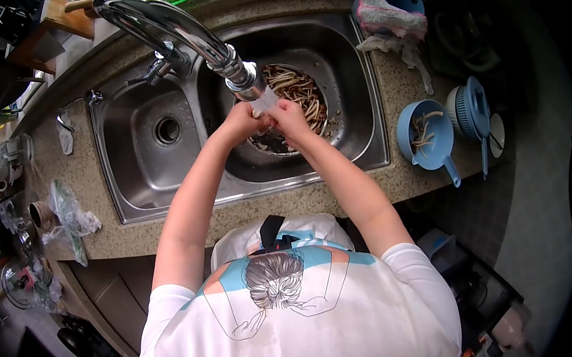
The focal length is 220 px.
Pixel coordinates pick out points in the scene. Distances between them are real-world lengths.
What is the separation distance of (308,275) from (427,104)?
1.638 ft

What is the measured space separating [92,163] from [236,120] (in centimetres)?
46.2

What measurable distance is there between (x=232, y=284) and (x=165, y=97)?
61.5cm

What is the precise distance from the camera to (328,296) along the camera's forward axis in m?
0.192

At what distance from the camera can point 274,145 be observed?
1.859ft

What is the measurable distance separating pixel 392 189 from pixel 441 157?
169mm

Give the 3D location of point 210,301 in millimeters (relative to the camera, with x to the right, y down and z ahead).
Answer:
(-74, 127, 185)

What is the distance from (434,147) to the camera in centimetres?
47.4

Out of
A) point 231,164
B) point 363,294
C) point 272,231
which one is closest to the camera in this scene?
point 363,294

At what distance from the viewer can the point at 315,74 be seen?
25.27 inches

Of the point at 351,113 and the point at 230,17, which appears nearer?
the point at 230,17

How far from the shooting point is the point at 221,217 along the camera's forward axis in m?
0.498

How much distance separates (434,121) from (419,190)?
197 mm

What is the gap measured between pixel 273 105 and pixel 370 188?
0.256 metres

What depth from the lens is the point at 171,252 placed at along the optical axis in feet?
0.883

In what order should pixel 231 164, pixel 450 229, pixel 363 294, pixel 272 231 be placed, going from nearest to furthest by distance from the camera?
pixel 363 294, pixel 272 231, pixel 231 164, pixel 450 229

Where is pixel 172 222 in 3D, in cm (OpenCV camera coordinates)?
(-17.2, 6.7, 29.0)

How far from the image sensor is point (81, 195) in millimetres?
443

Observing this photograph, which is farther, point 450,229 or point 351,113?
point 450,229

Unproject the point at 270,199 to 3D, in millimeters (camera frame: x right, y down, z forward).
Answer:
(-37, 49, 497)

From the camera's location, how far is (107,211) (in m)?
0.460

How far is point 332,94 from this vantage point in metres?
0.649
